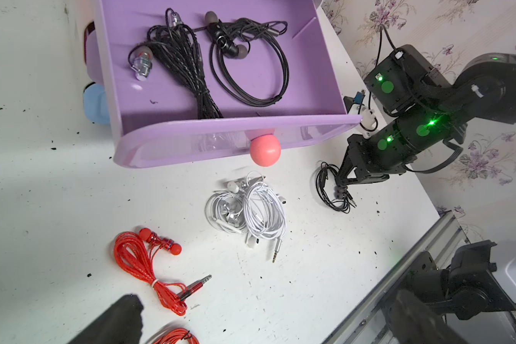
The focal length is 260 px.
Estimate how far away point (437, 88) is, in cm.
30.4
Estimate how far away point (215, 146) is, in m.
0.176
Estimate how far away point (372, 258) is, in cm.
45.7
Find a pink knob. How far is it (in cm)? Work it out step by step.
Location: (265, 149)
Edges: (250, 155), (281, 146)
Apparent size = sqrt((281 - 250)**2 + (155 - 146)**2) = 32 px
Actual size ~ 2.3 cm
Depth = focal length * actual size / apparent size = 260 * 2.3 / 32 = 18.7 cm
